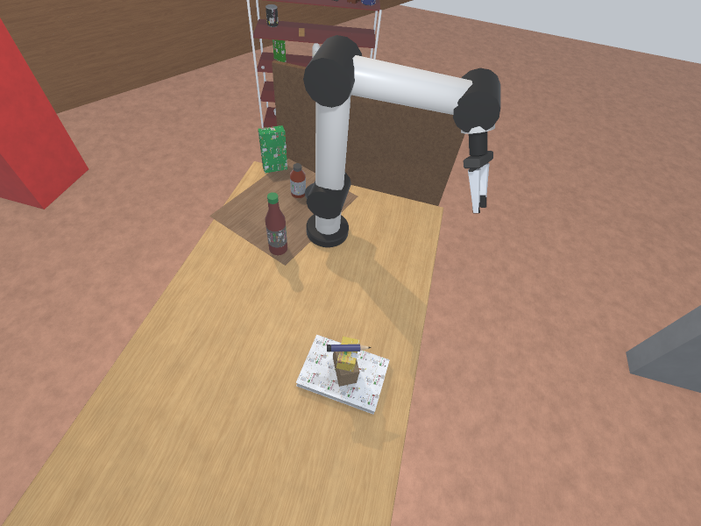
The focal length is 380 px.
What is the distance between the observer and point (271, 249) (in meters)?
1.212

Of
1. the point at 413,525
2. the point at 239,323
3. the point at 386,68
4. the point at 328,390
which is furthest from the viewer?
the point at 413,525

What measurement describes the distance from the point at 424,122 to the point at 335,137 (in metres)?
0.652

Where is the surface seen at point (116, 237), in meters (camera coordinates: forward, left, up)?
(2.169, 1.344, 0.148)

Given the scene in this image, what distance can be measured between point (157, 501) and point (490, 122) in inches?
44.90

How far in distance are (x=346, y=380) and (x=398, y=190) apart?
1.067m

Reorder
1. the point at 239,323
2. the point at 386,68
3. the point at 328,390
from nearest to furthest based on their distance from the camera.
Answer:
the point at 386,68 → the point at 328,390 → the point at 239,323

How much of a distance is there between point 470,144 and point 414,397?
120.6 cm

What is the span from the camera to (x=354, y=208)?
1.385 m

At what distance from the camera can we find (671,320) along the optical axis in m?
2.133

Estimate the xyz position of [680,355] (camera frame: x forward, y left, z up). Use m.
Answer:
(1.700, -1.482, -0.415)

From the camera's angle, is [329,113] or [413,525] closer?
[329,113]

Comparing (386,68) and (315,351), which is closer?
(386,68)

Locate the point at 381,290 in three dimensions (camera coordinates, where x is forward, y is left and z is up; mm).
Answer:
(1177, -97, -86)

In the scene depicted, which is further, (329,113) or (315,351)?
(315,351)

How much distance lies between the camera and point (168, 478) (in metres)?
0.832

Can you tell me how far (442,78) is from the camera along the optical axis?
0.884 meters

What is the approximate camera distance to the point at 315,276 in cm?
118.8

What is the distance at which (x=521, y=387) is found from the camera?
5.987ft

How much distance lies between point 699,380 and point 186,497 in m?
2.251

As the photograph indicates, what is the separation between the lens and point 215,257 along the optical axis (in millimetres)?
1202

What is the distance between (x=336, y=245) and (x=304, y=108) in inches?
26.39

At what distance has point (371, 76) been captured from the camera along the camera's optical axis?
33.31 inches
